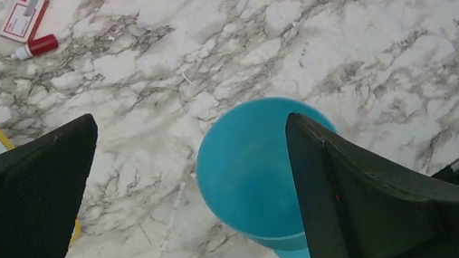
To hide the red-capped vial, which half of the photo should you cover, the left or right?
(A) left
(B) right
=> (A)
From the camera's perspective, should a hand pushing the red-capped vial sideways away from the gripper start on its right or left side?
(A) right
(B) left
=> (A)
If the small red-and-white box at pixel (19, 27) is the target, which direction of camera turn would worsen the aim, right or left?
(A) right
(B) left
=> (A)
